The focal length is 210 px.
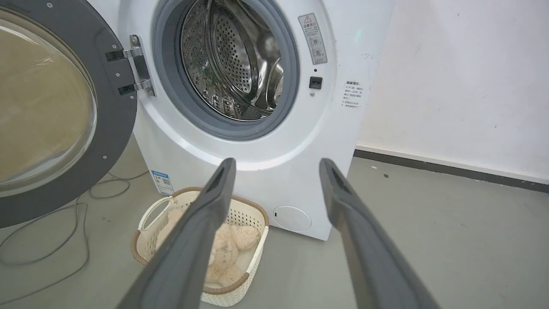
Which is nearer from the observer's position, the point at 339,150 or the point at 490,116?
the point at 339,150

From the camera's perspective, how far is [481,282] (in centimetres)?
55.1

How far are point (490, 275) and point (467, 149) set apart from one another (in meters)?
0.497

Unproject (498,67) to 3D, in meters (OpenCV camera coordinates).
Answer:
(0.769, -0.294, 0.674)

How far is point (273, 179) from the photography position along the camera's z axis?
1.796 ft

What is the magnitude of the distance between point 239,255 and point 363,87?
507 millimetres

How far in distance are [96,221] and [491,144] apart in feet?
5.005

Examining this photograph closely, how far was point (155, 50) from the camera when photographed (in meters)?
0.464

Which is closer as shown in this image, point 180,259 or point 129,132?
point 180,259

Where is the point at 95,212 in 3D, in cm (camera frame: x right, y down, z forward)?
(-64.6, 21.4, 74.4)

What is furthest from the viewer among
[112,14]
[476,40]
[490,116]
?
[490,116]

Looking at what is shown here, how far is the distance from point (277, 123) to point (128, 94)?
1.156 feet

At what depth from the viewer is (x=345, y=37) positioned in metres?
0.329

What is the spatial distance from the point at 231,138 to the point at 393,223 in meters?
0.617

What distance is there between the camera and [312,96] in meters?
0.416

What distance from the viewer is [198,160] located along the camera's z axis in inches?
23.63

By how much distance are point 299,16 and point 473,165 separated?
101.0 centimetres

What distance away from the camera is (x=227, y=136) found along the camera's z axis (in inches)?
21.18

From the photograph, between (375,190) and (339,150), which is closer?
(339,150)

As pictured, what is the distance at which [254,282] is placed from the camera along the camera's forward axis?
0.561 meters

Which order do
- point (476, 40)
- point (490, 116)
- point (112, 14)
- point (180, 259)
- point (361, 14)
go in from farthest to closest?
point (490, 116)
point (476, 40)
point (112, 14)
point (361, 14)
point (180, 259)

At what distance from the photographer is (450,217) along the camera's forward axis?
28.92 inches

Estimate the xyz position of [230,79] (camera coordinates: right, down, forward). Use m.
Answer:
(-0.174, -0.307, 0.867)
